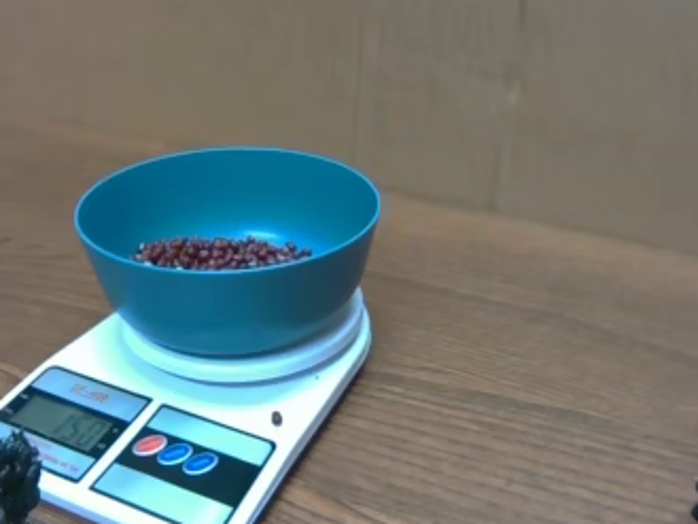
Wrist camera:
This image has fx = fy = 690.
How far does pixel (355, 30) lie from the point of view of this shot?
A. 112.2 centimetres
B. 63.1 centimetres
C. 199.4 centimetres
B
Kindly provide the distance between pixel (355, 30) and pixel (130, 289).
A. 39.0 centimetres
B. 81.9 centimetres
A
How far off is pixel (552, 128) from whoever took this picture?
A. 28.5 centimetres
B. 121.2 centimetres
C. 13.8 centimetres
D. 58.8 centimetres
D
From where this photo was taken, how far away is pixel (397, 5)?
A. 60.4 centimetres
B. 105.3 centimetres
A
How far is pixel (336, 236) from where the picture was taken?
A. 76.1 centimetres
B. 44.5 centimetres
B
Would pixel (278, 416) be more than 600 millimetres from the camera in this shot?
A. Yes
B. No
B
